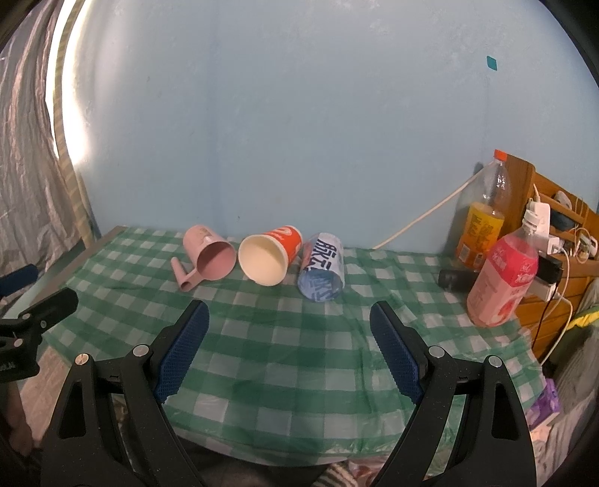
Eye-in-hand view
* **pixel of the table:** column 284, row 337
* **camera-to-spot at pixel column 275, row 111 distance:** 375 mm
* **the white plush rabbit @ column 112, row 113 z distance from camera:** Not found
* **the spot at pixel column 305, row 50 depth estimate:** 305 mm
